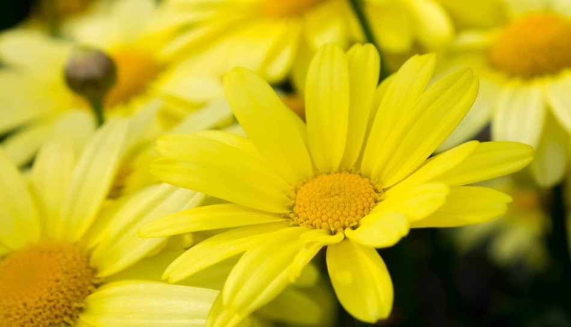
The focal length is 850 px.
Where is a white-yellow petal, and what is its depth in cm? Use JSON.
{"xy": [219, 249], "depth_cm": 12.1}
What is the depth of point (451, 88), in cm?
12.5
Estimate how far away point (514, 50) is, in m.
0.176
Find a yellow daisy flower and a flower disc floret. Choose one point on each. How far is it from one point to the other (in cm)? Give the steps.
Yellow daisy flower: pixel (331, 179), depth ≈ 13.6 cm
Flower disc floret: pixel (333, 201), depth ≈ 13.0 cm
Gap across the image ≈ 0.3 cm
Depth gap = 13.6 − 13.0 = 0.6 cm
Total distance = √(gap across the image² + depth gap²) = √(0.3² + 0.6²) = 0.7 cm
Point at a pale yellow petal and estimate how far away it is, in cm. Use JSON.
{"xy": [207, 220], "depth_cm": 12.3}
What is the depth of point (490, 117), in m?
0.168
